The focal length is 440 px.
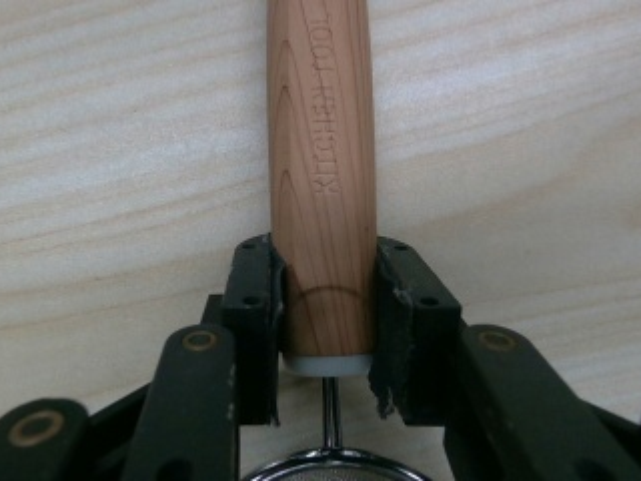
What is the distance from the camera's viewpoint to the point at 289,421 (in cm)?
11.0

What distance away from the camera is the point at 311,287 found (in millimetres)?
87

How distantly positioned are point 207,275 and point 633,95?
0.124 metres

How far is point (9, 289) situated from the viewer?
0.382 ft

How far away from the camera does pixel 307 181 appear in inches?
3.39

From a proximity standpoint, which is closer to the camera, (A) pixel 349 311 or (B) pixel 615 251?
(A) pixel 349 311

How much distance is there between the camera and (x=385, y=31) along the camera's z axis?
11.7 cm

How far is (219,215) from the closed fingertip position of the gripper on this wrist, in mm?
32

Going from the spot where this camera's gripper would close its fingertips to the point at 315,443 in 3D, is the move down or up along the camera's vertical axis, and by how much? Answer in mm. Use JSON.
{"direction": "down", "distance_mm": 48}

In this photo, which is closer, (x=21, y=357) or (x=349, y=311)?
(x=349, y=311)

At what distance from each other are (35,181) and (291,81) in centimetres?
8.1

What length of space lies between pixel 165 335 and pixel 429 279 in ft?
0.252

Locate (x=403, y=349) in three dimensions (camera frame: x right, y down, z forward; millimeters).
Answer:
(14, 19, 78)

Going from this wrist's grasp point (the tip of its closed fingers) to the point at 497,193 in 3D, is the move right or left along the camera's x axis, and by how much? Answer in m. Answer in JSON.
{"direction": "right", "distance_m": 0.047}

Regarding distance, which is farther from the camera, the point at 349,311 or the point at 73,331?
the point at 73,331

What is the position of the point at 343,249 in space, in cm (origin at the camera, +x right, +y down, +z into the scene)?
(0.4, 0.2, 8.7)

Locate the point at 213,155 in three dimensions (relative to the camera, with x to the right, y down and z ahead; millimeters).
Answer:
(-29, -23, 117)

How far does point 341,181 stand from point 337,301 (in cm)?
2.4

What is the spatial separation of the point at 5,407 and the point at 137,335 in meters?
0.045

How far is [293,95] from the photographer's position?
86 mm

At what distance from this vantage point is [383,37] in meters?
0.117

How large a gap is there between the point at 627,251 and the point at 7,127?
17.3cm

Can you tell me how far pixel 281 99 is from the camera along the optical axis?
0.287 feet

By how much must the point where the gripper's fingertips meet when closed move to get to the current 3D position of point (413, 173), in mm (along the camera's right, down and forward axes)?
(24, -26, 5)

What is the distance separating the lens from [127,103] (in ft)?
0.377
